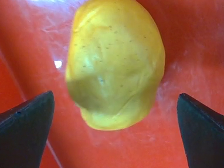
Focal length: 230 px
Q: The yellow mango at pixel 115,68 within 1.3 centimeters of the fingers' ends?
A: no
